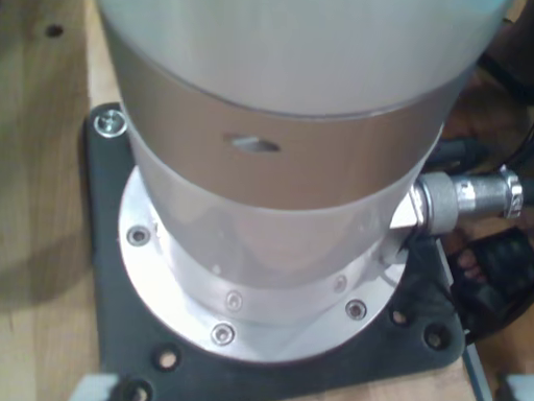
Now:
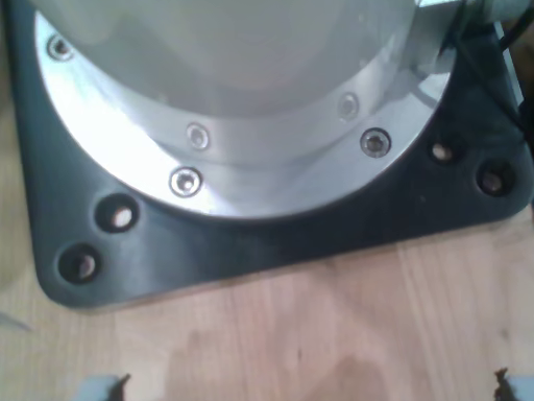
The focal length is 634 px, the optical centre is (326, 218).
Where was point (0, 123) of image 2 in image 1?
[78, 286]
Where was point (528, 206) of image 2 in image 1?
[459, 358]
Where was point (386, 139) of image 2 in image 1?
[363, 307]
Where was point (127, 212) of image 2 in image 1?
[173, 356]
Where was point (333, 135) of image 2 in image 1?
[327, 303]
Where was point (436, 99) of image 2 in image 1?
[396, 281]
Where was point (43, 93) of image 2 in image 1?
[116, 266]
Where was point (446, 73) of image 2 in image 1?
[402, 264]
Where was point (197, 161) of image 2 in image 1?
[229, 319]
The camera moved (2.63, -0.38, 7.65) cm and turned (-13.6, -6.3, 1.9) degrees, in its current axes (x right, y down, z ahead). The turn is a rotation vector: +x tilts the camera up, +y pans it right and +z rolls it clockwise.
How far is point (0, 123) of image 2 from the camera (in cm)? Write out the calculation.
Match in image 1: (78, 286)
Lens distortion: small
Corrected for the turn = (78, 286) rotated by (13.6, 6.3, -1.9) degrees = (155, 142)
Parallax in x = 155 - 0 = 155 px
Pixels from centre = 155 - 326 = -171 px
Depth = (focal length × move right - pixels from centre × move ahead) / parallax = (634 × 2.63 - (-171) × 7.65) / 155 = (1667.42 - (-1308.15)) / 155 = 2975.57 / 155 = 19.2 cm
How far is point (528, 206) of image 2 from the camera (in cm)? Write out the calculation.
Match in image 1: (459, 358)
Lens distortion: small
Corrected for the turn = (459, 358) rotated by (13.6, 6.3, -1.9) degrees = (532, 201)
Parallax in y = 201 - 206 = -5 px, too small to triangulate
Depth ≈ 19.0 cm
